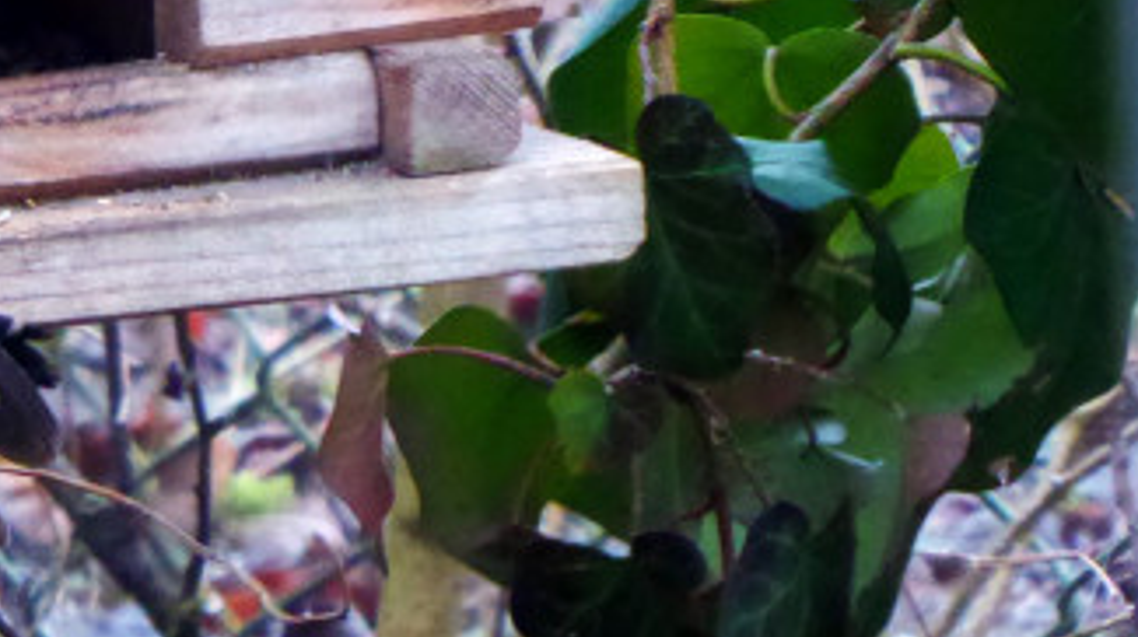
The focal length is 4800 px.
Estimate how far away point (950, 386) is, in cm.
122.6
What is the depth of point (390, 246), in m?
1.187
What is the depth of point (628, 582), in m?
1.212
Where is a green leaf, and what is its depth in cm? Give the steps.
Location: (1048, 274)
Edges: (1038, 117), (1041, 442)
Span in pixels = √((1041 − 1038)² + (442 − 117)²) = 325 px
Physical span ≈ 8.0 cm
Depth = focal length × physical span / span in pixels = 4800 × 8.0 / 325 = 118.2 cm
